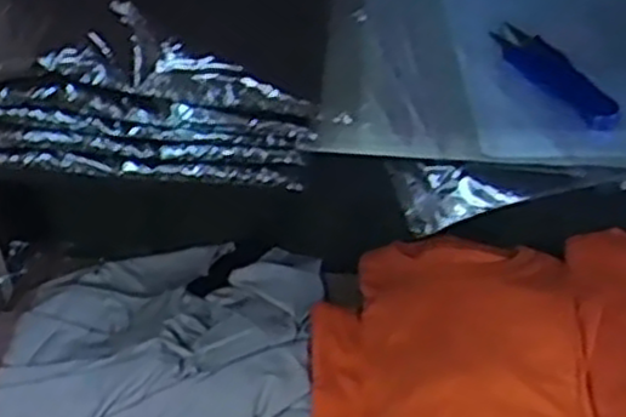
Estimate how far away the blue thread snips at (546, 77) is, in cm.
49.8
